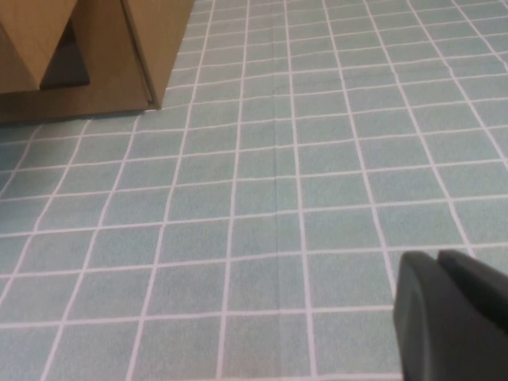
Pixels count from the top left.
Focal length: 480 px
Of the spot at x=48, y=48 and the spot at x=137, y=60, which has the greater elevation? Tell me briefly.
It's the spot at x=48, y=48.
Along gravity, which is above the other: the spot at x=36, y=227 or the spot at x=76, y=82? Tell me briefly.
The spot at x=76, y=82 is higher.
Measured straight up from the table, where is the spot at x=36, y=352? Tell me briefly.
Its height is 0.0 cm.
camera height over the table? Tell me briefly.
It's 22.2 cm up.
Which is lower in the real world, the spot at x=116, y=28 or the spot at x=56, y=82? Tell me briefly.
The spot at x=56, y=82 is lower.
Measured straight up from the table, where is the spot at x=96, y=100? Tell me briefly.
It's 2.1 cm up.
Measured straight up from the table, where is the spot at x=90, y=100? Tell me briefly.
Its height is 2.1 cm.
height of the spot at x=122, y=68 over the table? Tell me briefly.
Its height is 4.9 cm.
